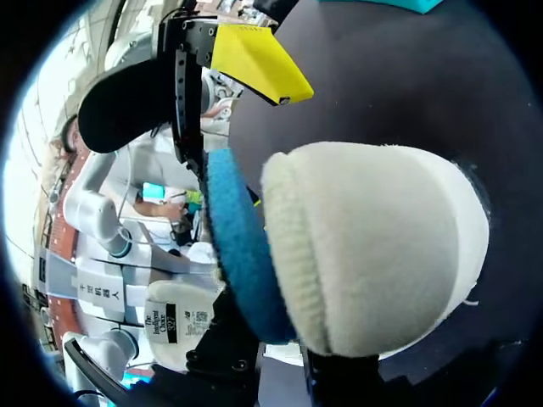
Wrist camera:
The depth of the spot at (406, 128) is 11 cm.
In camera coordinates, the spot at (268, 105) has a depth of 36 cm.
The straight-line distance between the spot at (268, 105) and the spot at (276, 61) is 37 cm.
Looking at the spot at (144, 125) and the spot at (342, 83), the camera sits closer to the spot at (144, 125).
